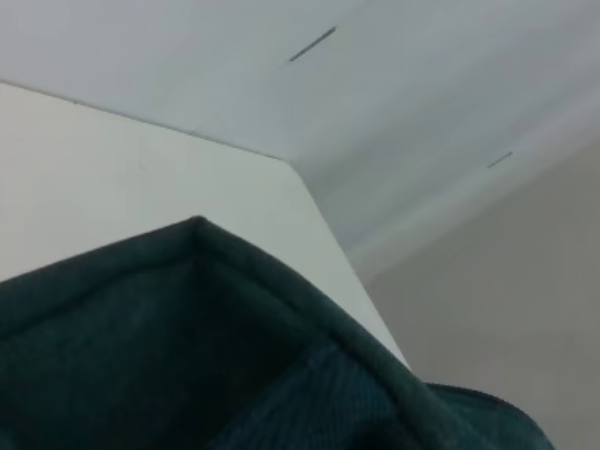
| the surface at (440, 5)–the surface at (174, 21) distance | 27 centimetres |
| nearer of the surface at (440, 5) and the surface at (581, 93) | The surface at (440, 5) |
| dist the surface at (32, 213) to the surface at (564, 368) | 124 centimetres |
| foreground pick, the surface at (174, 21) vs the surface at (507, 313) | The surface at (174, 21) |
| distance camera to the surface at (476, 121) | 113 centimetres |
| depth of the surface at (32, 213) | 52 centimetres |
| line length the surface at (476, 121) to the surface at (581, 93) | 20 centimetres |
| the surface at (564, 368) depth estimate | 159 centimetres |
